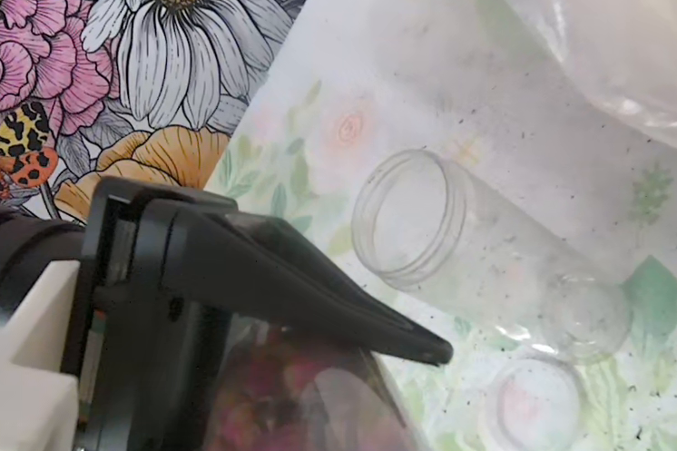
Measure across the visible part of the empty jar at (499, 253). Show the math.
True size ≈ 5.2 cm
Endpoints: (455, 316), (526, 215)
Apparent size = √((526 − 455)² + (316 − 215)²) = 123 px
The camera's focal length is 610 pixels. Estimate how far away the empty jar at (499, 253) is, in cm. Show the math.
Depth = focal length × true size ÷ apparent size = 610 × 5.2 ÷ 123 = 25.8 cm
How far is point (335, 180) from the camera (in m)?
0.552
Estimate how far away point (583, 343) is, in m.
0.337
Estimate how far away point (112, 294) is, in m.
0.161
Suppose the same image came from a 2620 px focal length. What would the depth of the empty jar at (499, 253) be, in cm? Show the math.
Depth = focal length × true size ÷ apparent size = 2620 × 5.2 ÷ 123 = 110.8 cm
